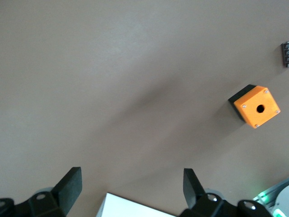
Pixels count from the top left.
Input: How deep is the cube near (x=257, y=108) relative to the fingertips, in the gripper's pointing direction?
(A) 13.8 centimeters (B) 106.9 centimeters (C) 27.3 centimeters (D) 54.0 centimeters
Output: (C) 27.3 centimeters
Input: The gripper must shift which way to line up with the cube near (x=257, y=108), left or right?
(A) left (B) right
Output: (B) right
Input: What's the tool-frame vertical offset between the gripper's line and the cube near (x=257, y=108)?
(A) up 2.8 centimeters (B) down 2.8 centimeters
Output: (A) up 2.8 centimeters
